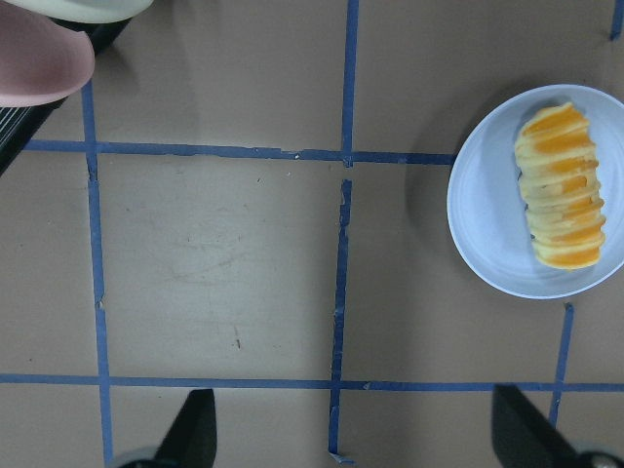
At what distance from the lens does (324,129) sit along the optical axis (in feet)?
1.396

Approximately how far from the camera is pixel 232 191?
1.426 ft

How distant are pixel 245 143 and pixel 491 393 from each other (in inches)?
14.54

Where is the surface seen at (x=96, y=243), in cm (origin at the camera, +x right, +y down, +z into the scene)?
(-21.3, 0.7, 44.1)

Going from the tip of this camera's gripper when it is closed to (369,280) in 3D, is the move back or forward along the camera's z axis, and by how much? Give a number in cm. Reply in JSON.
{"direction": "forward", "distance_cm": 29.8}

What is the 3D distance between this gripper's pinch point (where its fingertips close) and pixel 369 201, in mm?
298

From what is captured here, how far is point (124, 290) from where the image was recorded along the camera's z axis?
451mm

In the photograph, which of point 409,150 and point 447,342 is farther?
point 447,342

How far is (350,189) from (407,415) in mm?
255

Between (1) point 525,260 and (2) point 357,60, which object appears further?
(1) point 525,260

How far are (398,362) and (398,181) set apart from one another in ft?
0.624

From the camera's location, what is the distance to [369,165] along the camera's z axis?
434mm

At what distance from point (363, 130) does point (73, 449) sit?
0.455 metres

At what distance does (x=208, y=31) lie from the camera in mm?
404

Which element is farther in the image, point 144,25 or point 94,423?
point 94,423

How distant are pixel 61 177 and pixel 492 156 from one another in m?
0.409

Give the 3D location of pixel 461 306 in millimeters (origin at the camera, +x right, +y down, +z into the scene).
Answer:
(152, 73, 467)

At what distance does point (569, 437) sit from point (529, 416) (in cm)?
47.7

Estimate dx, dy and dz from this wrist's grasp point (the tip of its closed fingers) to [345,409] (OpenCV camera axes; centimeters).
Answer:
(2.1, 12.9, 32.7)

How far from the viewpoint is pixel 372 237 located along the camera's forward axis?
44.8cm

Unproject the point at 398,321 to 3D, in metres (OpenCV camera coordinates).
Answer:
(0.087, 0.088, 0.468)

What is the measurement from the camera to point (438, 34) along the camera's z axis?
1.349 ft

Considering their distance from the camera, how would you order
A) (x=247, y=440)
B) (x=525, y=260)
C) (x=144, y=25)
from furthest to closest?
(x=247, y=440) > (x=525, y=260) > (x=144, y=25)

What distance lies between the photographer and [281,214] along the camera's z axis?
0.441m

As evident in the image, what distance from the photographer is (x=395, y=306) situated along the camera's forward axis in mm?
465

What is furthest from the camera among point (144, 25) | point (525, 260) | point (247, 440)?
point (247, 440)

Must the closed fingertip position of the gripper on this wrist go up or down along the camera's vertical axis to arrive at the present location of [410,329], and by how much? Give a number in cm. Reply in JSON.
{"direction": "down", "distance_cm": 4.0}
